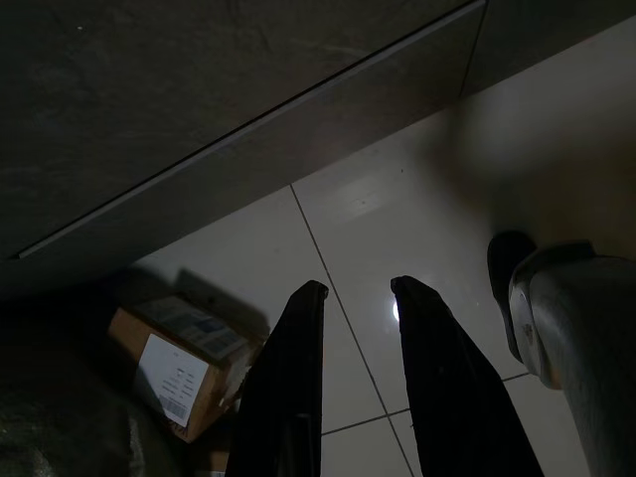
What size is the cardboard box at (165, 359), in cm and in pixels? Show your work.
Actual size ≈ 22.6 cm
Edges: (108, 329), (235, 396)
Size in pixels = sqrt((235 - 108)^2 + (396 - 329)^2) = 144 px
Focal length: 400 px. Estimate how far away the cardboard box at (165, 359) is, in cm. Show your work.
Distance = focal length * actual size / size in pixels = 400 * 22.6 / 144 = 62.8 cm
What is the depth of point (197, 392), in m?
0.570
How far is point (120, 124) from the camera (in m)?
0.260
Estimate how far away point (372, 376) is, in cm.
69.5
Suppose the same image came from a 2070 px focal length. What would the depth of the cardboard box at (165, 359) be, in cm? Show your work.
Distance = focal length * actual size / size in pixels = 2070 * 22.6 / 144 = 324.9 cm
